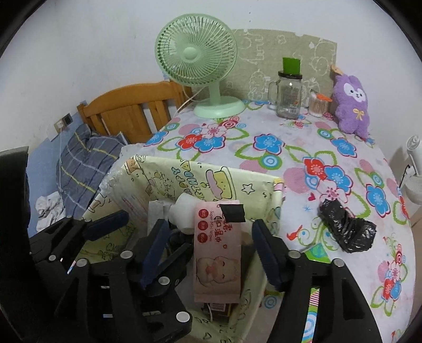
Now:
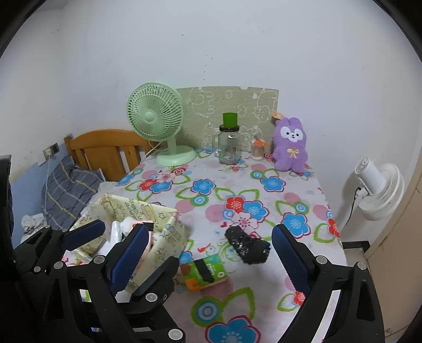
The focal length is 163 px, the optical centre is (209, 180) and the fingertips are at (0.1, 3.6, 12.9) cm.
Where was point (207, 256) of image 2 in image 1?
[305, 247]
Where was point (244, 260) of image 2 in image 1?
[343, 247]
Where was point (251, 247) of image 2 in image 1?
[358, 231]
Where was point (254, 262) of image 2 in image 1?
[357, 250]
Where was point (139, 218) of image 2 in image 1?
[198, 193]
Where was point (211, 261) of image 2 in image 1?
[315, 255]
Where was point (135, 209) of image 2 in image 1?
[191, 178]
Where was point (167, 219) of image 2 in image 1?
[259, 194]
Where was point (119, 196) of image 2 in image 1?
[160, 158]
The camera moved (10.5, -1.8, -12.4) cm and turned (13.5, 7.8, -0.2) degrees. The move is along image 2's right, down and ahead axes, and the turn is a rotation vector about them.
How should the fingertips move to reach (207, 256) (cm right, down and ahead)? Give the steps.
In image 1: (305, 247)
Lens distortion: too large to triangulate
Depth by eye ≈ 27.4 cm
Right of the camera ≈ -0.4 cm
Down from the camera ≈ 13.8 cm
From the fingertips = (right, down, depth) - fingertips = (-0.4, 13.8, 27.4) - (0.1, 3.6, 12.9) = (-0.5, 10.2, 14.5) cm
Between the fingers? no
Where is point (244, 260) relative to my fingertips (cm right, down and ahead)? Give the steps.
In image 1: (343, 247)
Lens distortion: too large to triangulate
Depth by eye ≈ 27.2 cm
Right of the camera ≈ 6.4 cm
Down from the camera ≈ 14.7 cm
From the fingertips = (right, down, depth) - fingertips = (6.4, 14.7, 27.2) - (0.1, 3.6, 12.9) = (6.3, 11.1, 14.3) cm
Between the fingers? no
